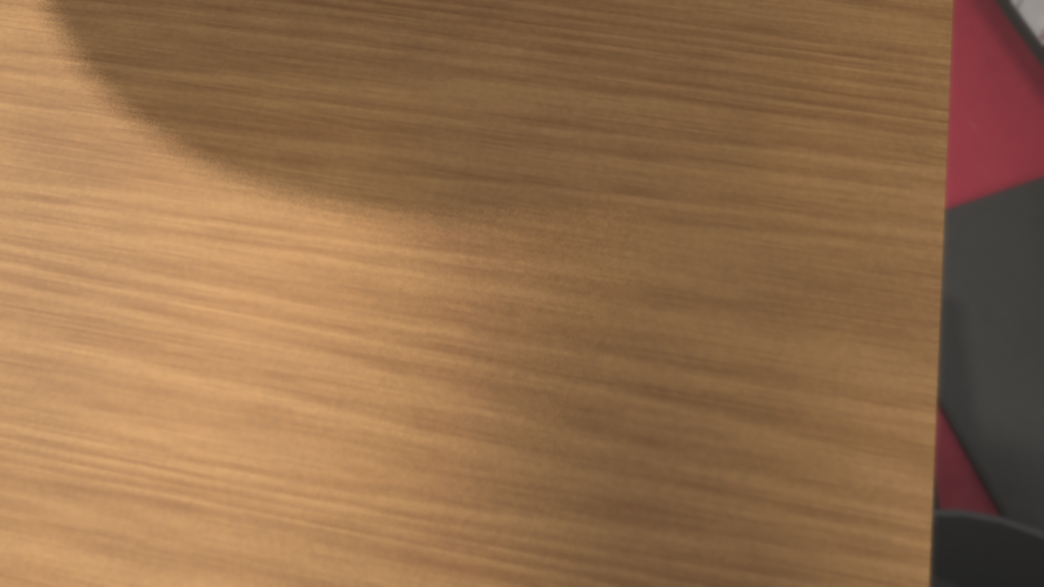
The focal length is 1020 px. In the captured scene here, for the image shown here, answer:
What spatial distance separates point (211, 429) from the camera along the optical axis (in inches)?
4.98

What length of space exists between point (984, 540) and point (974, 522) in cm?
2.7

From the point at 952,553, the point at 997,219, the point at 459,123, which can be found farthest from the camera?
the point at 997,219

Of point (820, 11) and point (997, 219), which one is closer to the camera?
point (820, 11)

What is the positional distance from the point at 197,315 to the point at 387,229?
0.089ft

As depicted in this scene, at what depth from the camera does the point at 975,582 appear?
55.2cm

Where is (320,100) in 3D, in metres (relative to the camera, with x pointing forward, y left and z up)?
(0.147, 0.029, 0.028)

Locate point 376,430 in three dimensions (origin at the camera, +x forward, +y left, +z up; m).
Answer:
(0.125, 0.018, -0.017)

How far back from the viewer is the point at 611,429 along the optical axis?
124 mm

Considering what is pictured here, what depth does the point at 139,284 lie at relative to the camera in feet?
0.445

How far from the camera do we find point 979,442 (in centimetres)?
59.7

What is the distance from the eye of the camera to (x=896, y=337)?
127mm

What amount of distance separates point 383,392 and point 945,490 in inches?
21.55

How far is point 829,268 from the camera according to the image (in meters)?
0.131

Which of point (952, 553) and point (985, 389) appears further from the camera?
point (985, 389)

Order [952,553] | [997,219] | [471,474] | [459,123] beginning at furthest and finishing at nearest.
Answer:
[997,219] > [952,553] > [459,123] > [471,474]

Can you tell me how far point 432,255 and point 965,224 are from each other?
603 mm

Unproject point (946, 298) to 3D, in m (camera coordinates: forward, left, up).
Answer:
(0.637, -0.264, -0.003)

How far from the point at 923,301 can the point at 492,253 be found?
0.055 m

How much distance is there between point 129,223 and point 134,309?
1.3 centimetres

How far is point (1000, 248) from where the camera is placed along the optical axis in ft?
2.133

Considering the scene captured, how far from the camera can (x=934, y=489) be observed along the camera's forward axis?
1.585ft

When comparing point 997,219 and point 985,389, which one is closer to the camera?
point 985,389
